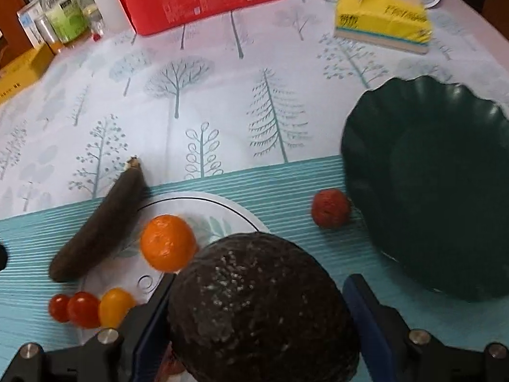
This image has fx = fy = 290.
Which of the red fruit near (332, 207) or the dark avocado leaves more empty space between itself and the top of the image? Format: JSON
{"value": "the dark avocado"}
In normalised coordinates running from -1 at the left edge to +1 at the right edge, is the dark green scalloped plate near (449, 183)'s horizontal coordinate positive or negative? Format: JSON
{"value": "positive"}
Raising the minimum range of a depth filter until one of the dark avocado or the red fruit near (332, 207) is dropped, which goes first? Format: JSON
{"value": "the dark avocado"}
